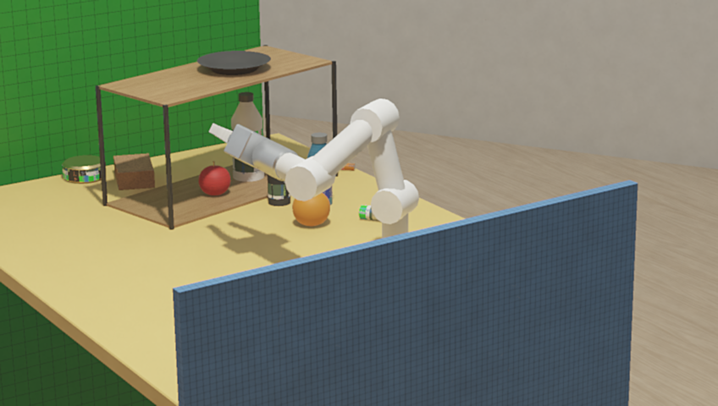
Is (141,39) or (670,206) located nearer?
(141,39)

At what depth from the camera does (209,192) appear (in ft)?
10.763

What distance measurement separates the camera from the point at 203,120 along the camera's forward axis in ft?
12.138

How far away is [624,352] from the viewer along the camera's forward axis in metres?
2.848

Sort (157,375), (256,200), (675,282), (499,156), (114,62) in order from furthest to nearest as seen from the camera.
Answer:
(499,156)
(675,282)
(114,62)
(256,200)
(157,375)

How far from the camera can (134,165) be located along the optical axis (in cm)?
338.5

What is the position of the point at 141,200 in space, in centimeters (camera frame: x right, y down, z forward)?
(-41.2, -0.4, 327.5)

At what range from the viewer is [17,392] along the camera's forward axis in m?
3.627

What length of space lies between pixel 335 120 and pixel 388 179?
1.747 feet

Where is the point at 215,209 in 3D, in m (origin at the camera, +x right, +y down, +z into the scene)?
(-0.268, 0.012, 3.224)

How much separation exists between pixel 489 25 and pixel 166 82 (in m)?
3.055

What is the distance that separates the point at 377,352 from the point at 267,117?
1061 mm

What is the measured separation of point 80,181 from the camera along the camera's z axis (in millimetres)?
3389

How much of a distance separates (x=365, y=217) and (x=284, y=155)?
358 millimetres

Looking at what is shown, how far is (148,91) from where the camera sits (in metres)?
3.148

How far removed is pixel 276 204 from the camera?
3.249m

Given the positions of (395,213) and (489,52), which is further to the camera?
(489,52)
